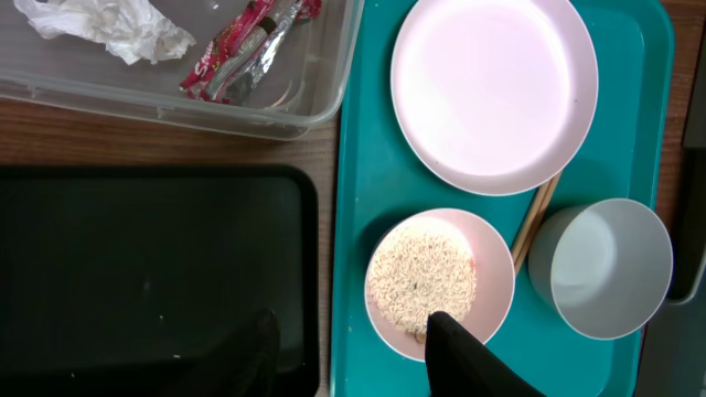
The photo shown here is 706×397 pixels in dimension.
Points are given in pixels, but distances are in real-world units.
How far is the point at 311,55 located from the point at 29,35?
0.20 meters

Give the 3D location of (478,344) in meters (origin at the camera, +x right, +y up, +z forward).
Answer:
(0.025, -0.030, 0.073)

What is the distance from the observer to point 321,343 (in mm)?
305

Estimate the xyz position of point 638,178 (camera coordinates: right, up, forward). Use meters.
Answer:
(0.276, 0.021, 0.346)

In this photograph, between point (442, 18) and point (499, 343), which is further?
point (499, 343)

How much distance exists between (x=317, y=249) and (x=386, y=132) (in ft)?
0.37

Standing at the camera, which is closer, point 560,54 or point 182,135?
point 182,135

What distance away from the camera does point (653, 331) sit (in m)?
0.35

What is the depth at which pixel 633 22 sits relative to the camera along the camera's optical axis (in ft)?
1.10

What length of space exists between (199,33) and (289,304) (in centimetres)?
22.6

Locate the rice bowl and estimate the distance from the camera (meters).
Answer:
[440,280], 0.304 meters

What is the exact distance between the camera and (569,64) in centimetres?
32.6

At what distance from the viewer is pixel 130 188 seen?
27.2cm

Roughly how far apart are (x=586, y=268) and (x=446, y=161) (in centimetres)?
17.8

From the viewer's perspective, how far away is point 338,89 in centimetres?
19.3

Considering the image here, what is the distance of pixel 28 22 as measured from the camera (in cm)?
25.1

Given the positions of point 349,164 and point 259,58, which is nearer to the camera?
point 259,58

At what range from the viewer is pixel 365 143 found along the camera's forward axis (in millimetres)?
301
